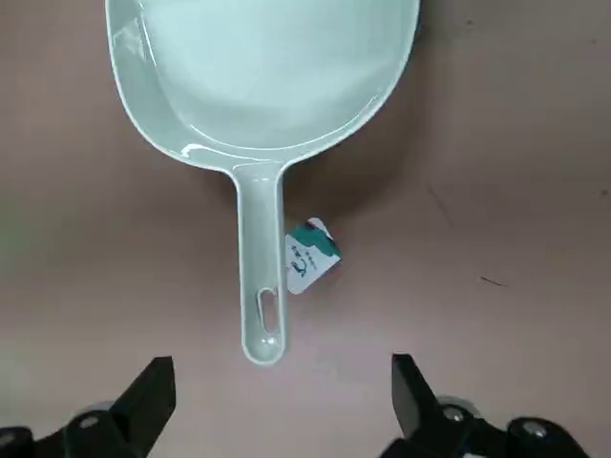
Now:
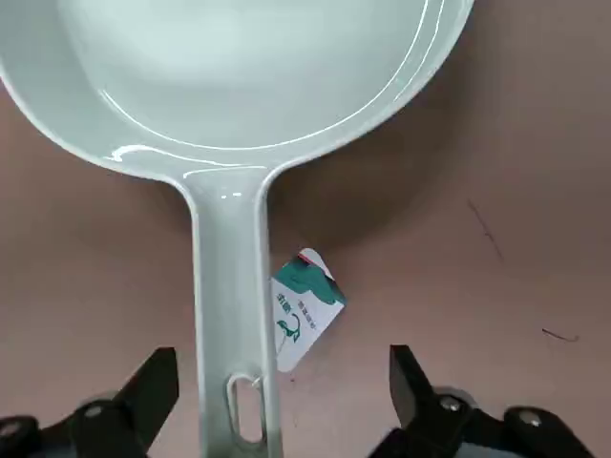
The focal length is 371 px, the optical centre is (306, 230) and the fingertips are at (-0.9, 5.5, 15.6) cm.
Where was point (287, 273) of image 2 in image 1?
[299, 233]
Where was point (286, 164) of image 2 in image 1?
[293, 160]
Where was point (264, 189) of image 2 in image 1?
[280, 176]
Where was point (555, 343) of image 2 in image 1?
[492, 287]
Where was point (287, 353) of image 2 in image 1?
[296, 282]
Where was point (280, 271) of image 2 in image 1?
[294, 232]
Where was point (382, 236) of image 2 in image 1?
[367, 208]
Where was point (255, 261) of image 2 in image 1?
[275, 224]
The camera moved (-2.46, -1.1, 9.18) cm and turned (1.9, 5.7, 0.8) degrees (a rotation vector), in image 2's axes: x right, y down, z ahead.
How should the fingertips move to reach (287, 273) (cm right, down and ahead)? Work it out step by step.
Match in image 1: (299, 233)
Lens distortion: small
Corrected for the turn = (299, 233) rotated by (-1.9, -5.7, -0.8) degrees = (262, 246)
Disparity in y = 246 - 273 = -27 px
Pixels from centre = 246 - 230 = 16 px
Depth = (focal length × move down - pixels from centre × move ahead) / disparity = (371 × (-1.1) - 16 × 9.18) / (-27) = (-408.1 - 146.88) / (-27) = -554.98 / (-27) = 20.6 cm
Right of the camera = (x - centre x) × depth / focal length = (287 - 306) × 20.6 / 371 = -1.1 cm
Down from the camera = (y - centre y) × depth / focal length = (273 - 230) × 20.6 / 371 = 2.4 cm
Offset = (right, down, depth) - fingertips = (-1.1, 2.4, 20.6) - (-0.9, 5.5, 15.6) = (-0.2, -3.1, 5.0) cm
Between the fingers? no
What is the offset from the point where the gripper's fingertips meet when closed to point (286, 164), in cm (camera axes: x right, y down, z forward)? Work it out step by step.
Match in image 1: (293, 160)
Lens distortion: small
Corrected for the turn = (293, 160) rotated by (-1.9, -5.7, -0.8) degrees = (255, 173)
Disparity in x = 255 - 286 = -31 px
Pixels from centre = 255 - 306 = -51 px
Depth = (focal length × move right - pixels from centre × move ahead) / disparity = (371 × (-2.46) - (-51) × 9.18) / (-31) = (-912.66 - (-468.18)) / (-31) = -444.48 / (-31) = 14.3 cm
Right of the camera = (x - centre x) × depth / focal length = (286 - 306) × 14.3 / 371 = -0.8 cm
Down from the camera = (y - centre y) × depth / focal length = (164 - 230) × 14.3 / 371 = -2.5 cm
Offset = (right, down, depth) - fingertips = (-0.8, -2.5, 14.3) - (-0.9, 5.5, 15.6) = (0.1, -8.0, -1.3) cm
Between the fingers? no
